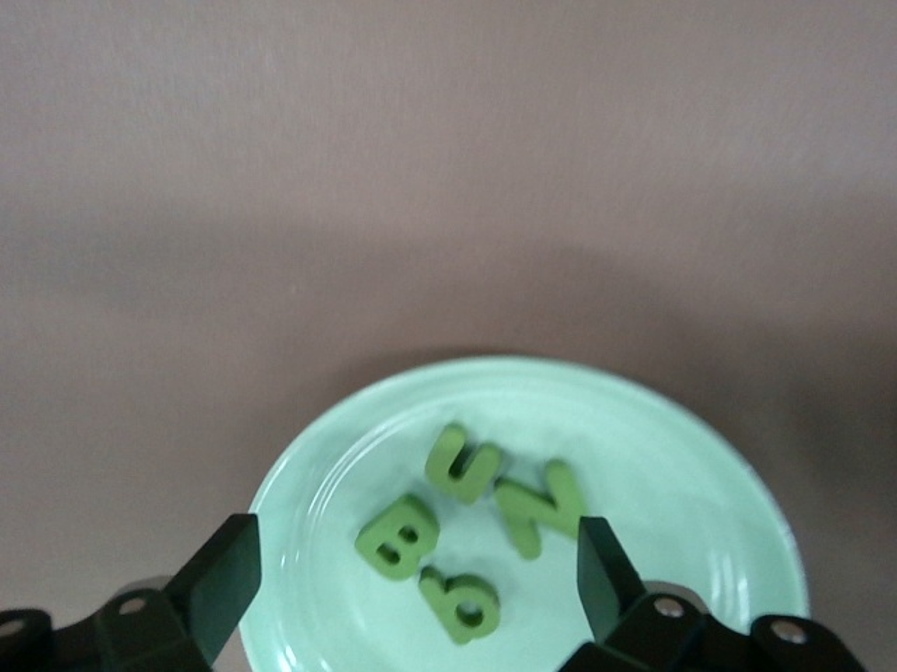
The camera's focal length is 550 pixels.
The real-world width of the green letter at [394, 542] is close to 22 mm.
